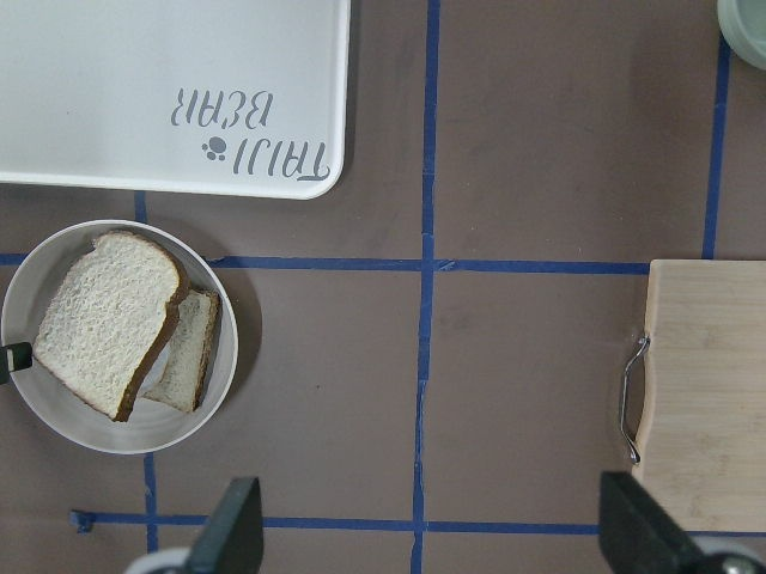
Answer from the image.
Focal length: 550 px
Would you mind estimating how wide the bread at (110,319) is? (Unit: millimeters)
That'd be about 101 millimetres.

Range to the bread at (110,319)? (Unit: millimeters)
447 millimetres or so.

